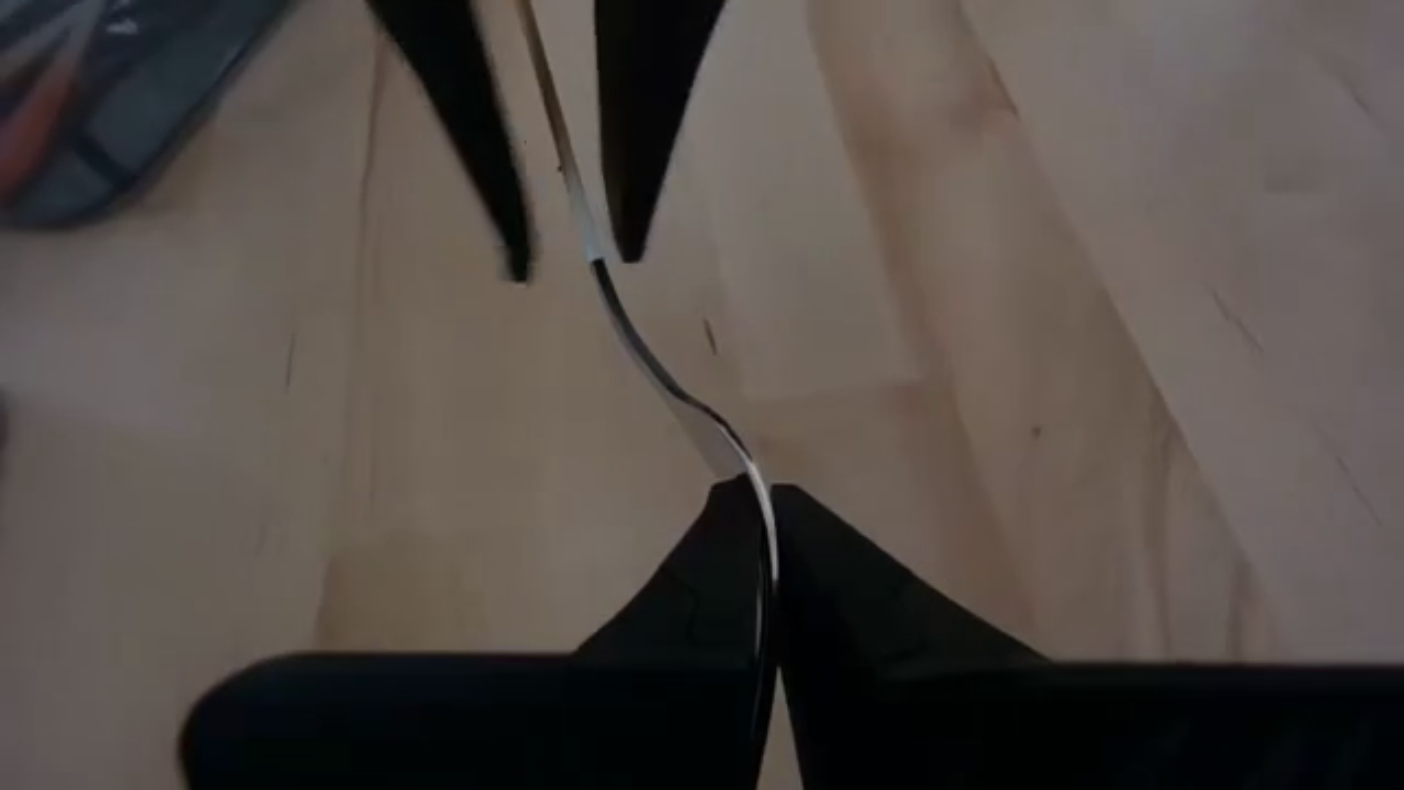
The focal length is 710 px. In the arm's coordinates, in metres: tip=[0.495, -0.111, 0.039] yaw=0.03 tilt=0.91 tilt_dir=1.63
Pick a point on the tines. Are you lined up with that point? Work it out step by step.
Tines: at (764, 510)
Going straight down, the gripper lands at: (765, 597)
Error right in the image ≈ -0.002 m
Error up in the image ≈ -0.004 m
Image right, in the arm's axes = (cos(yaw), sin(yaw)) = (cos(0.03), sin(0.03)) = (1.000, 0.030)
Image up, in the arm's axes = (-sin(yaw), cos(yaw)) = (-0.030, 1.000)
Move = error right * image right + error up * image up = -0.002 * (1.000, 0.030) + (-0.004) * (-0.030, 1.000) = (-0.002, -0.004) m
Target = tip + move = (0.495, -0.111) + (-0.002, -0.004) = (0.493, -0.115) m
Length of the move = sqrt((-0.002)^2 + (-0.004)^2) = 0.004 m
Lined up (within 0.02 m)? 0.004 < 0.02, so yes
